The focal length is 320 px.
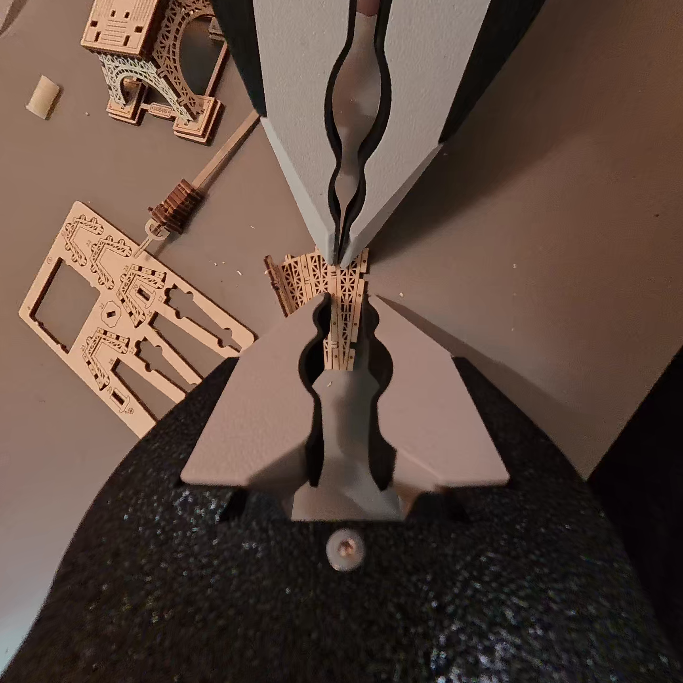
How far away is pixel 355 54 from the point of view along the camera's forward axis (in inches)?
6.23

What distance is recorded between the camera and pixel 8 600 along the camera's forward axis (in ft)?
0.727

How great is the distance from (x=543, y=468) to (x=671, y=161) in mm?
139

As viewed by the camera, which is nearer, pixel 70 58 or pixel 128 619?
pixel 128 619

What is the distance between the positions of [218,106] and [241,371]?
172mm

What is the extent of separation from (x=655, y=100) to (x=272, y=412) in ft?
0.605

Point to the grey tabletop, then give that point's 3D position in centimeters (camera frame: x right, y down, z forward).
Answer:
[544, 197], at (8.6, -6.1, 13.1)

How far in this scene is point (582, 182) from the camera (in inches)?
5.01

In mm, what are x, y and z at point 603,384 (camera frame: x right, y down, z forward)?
(103, 16, 124)

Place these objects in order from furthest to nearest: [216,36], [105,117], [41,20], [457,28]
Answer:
[41,20], [105,117], [216,36], [457,28]

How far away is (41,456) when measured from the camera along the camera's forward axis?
217mm

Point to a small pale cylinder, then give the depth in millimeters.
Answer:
(43, 97), 219 millimeters

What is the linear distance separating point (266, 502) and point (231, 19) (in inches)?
4.61

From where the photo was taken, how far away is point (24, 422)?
0.223 metres

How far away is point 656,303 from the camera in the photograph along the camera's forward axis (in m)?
0.119

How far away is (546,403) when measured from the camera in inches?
5.12

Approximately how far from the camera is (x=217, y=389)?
86 mm

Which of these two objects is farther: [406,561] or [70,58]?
[70,58]

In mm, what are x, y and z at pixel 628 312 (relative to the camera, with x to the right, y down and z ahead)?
(112, -12, 122)
